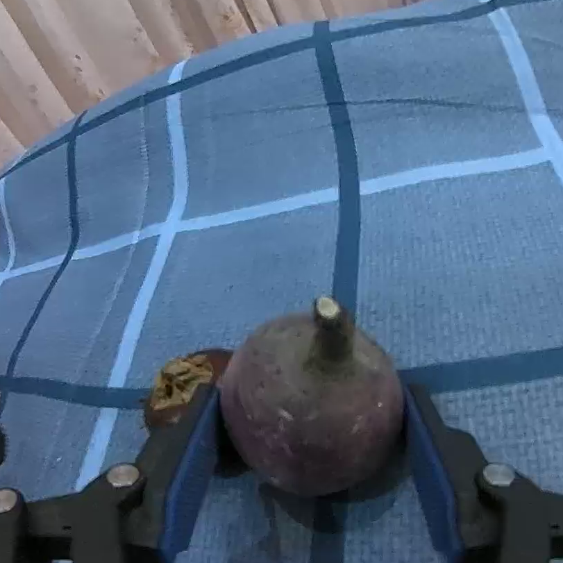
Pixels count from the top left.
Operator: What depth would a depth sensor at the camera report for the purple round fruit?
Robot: 9.5 centimetres
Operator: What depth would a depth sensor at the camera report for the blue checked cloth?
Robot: 16.1 centimetres
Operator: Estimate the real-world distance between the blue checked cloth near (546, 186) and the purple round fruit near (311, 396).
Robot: 14.1 centimetres
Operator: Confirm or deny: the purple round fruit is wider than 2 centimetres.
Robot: Yep
